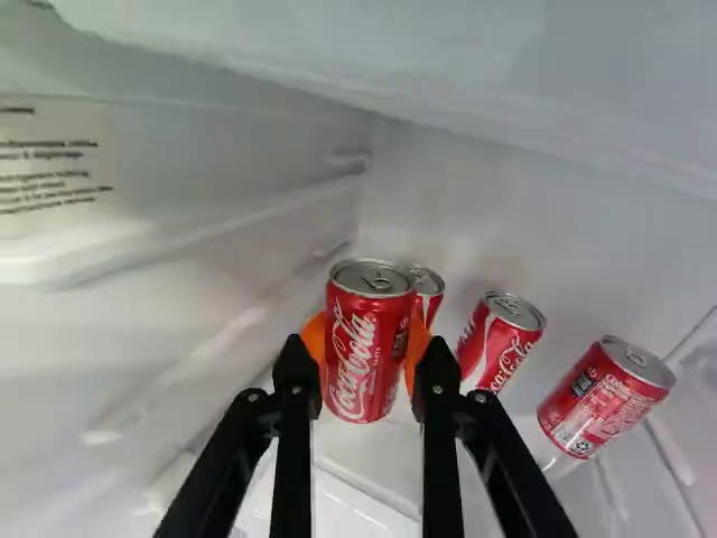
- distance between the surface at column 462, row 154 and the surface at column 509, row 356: 194 millimeters
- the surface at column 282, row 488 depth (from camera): 86 millimeters
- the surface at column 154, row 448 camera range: 149 millimeters
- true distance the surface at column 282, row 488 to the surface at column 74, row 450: 99 millimeters
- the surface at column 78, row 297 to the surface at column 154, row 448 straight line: 109 millimeters
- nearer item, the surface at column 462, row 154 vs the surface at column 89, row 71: The surface at column 89, row 71
